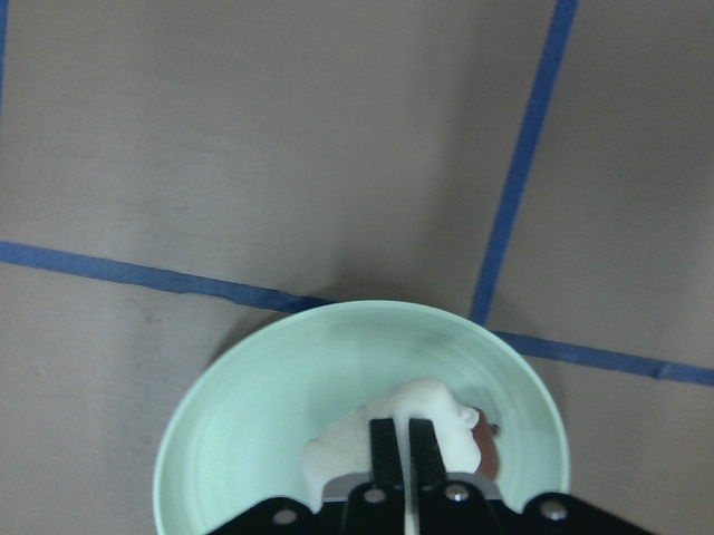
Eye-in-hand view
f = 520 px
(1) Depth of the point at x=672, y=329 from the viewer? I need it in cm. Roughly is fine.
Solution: The depth is 27 centimetres.
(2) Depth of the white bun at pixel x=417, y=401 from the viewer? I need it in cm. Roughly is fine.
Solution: The depth is 17 centimetres.
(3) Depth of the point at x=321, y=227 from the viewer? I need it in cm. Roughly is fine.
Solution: The depth is 25 centimetres.
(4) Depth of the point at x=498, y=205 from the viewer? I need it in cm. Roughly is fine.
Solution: The depth is 25 centimetres.
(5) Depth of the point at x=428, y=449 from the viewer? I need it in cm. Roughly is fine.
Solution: The depth is 14 centimetres.
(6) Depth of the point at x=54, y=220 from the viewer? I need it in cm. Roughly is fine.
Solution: The depth is 24 centimetres.
